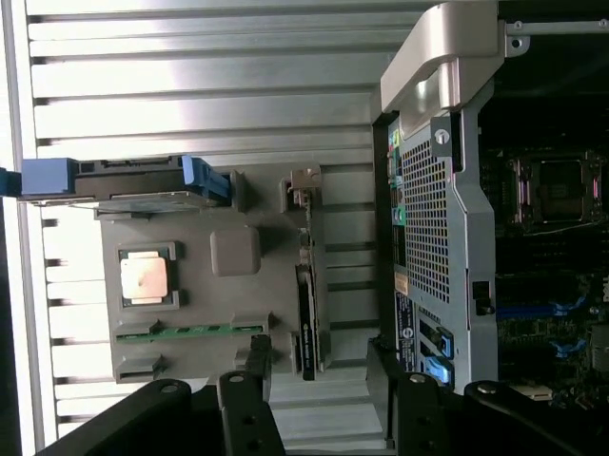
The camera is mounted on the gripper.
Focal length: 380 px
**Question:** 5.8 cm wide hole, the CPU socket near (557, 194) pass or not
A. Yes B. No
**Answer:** B

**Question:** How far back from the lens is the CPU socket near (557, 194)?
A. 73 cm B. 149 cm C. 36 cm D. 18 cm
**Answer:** C

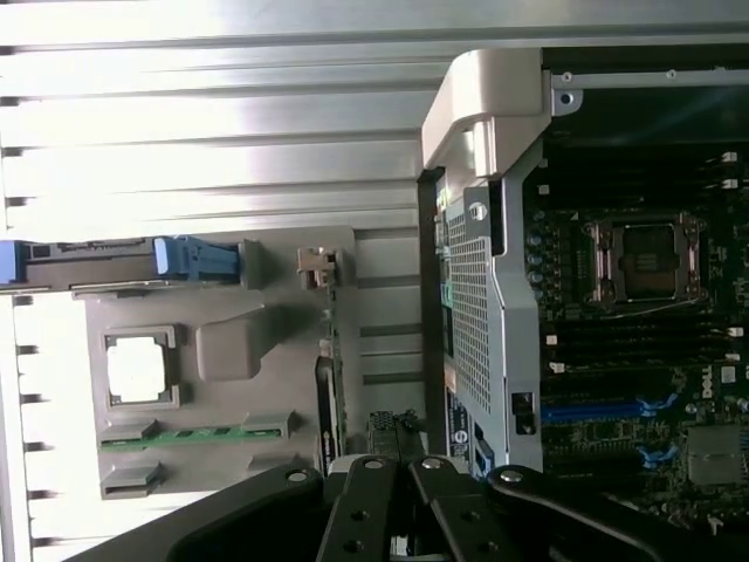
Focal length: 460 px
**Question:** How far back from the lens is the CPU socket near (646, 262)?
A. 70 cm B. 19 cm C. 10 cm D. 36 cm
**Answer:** D

